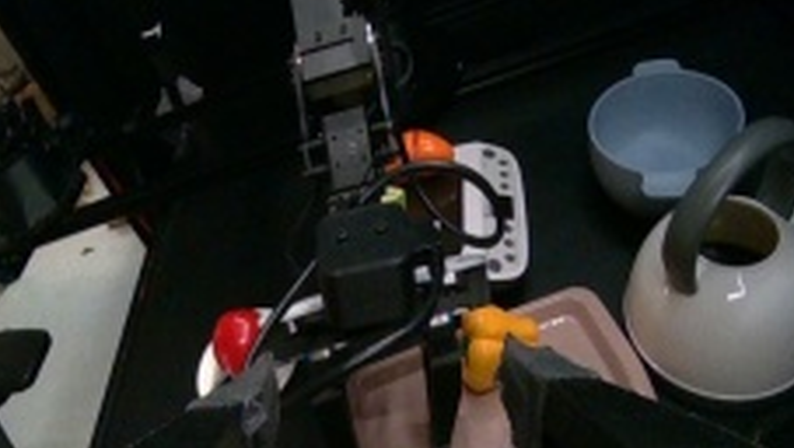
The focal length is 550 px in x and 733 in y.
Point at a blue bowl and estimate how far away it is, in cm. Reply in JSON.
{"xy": [666, 124], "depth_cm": 55.9}
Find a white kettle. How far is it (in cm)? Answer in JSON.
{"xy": [729, 264], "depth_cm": 40.7}
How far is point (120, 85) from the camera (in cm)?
88.0
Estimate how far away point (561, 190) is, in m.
0.565
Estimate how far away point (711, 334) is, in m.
0.373
